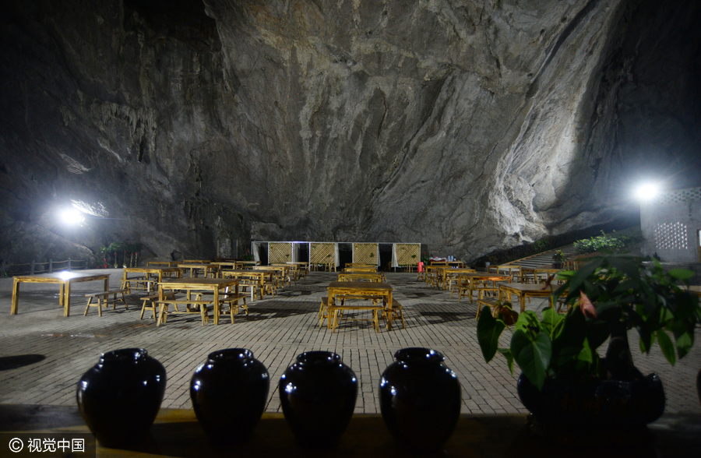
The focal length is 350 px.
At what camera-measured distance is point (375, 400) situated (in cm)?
291

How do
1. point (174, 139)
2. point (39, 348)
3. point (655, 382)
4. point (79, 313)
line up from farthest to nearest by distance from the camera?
1. point (174, 139)
2. point (79, 313)
3. point (39, 348)
4. point (655, 382)

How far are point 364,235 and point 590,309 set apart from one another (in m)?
20.3

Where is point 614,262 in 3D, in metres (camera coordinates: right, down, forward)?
(0.97, 0.12, 1.31)

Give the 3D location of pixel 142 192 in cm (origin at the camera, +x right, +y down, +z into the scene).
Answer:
(-1202, -214, 2042)

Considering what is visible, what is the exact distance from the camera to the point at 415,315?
7.18 metres

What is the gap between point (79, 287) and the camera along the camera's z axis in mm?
11367

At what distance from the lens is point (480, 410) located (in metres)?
2.75

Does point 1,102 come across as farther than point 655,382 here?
Yes

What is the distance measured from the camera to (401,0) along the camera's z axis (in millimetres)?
12125

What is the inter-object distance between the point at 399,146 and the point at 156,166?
12.9m

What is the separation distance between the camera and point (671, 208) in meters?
14.6

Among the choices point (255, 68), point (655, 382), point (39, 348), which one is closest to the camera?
point (655, 382)

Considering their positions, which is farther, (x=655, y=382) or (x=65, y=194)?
(x=65, y=194)

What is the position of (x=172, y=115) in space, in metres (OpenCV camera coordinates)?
(-8.89, -5.66, 17.67)

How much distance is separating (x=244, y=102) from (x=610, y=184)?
67.6ft

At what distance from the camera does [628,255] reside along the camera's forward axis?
1.45 m

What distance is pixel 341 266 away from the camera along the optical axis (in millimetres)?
22828

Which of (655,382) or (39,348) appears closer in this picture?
(655,382)

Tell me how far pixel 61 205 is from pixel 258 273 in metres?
19.7

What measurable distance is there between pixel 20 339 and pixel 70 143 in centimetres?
1833

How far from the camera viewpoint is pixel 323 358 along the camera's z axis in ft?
5.09

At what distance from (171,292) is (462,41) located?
43.4 ft
